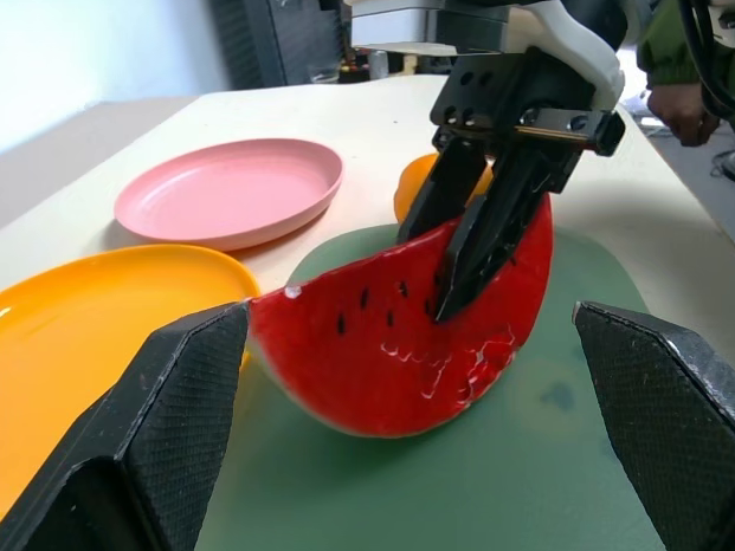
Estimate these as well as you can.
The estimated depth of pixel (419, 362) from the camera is 18.2 cm.
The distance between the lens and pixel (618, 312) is 8.9 cm.
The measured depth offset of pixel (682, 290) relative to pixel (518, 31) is 11.1 cm.
